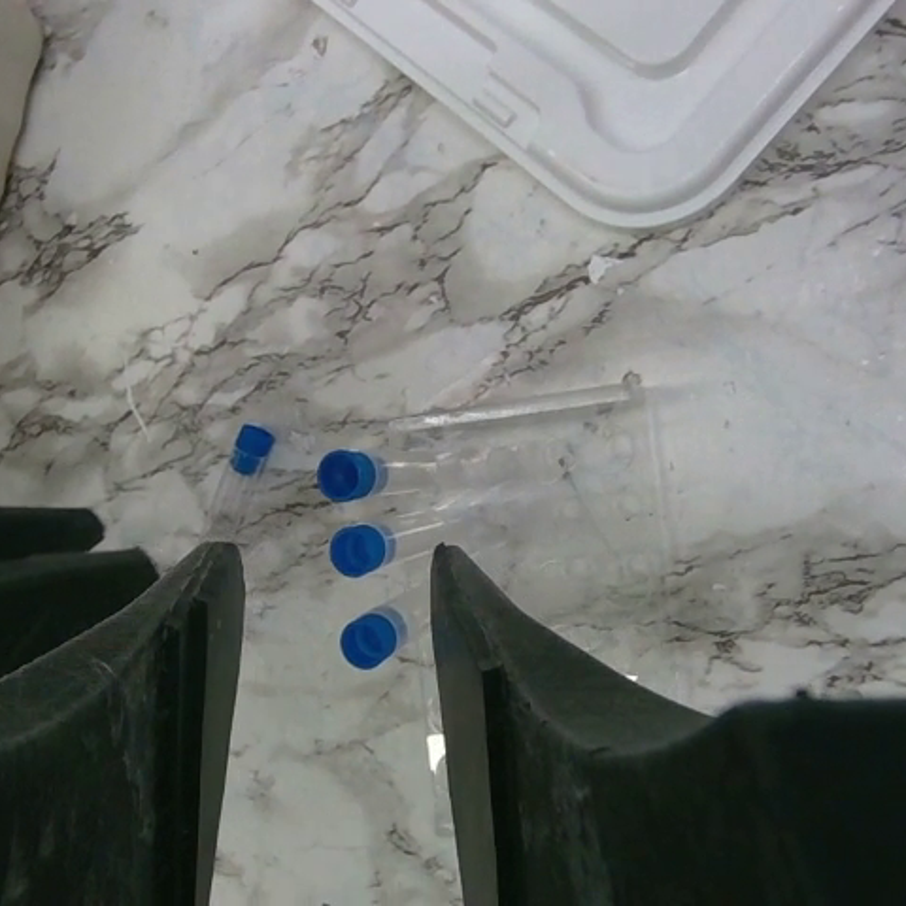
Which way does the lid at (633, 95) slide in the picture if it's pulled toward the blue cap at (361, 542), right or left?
left
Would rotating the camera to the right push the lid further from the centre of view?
no
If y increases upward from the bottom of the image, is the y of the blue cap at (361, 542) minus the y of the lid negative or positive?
negative
